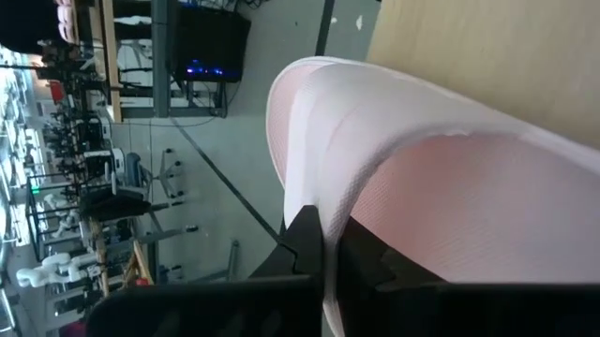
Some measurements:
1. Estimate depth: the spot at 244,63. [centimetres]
Roughly 223.9 centimetres
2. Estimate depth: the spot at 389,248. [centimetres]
Roughly 7.4 centimetres
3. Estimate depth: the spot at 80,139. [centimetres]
Roughly 425.8 centimetres
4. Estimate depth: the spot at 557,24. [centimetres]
Roughly 11.2 centimetres
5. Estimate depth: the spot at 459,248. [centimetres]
Roughly 14.1 centimetres
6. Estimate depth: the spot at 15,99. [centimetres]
Roughly 382.5 centimetres
